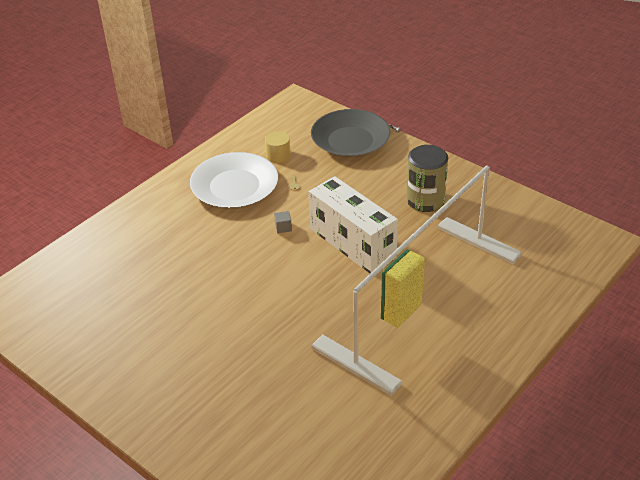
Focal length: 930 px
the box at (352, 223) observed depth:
1.61 meters.
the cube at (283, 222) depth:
1.72 meters.
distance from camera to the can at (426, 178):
1.71 meters.
